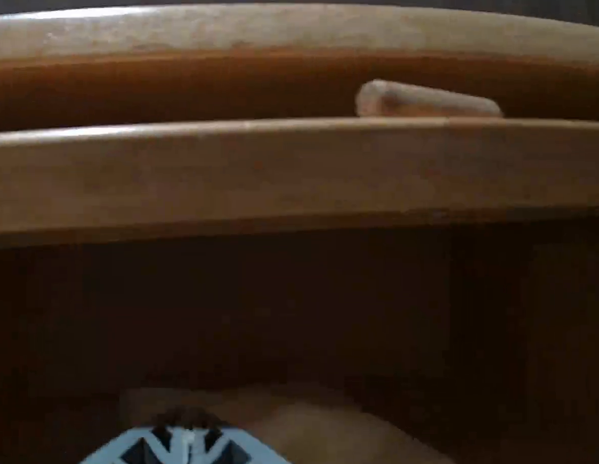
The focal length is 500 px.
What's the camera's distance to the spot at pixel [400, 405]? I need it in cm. 36.3 cm
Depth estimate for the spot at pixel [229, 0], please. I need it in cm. 97.5 cm
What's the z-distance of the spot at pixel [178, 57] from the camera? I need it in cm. 12.0 cm
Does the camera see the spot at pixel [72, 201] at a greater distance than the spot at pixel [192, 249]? No
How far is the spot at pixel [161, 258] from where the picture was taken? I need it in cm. 37.7 cm
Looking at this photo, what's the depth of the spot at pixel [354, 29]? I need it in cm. 13.2 cm
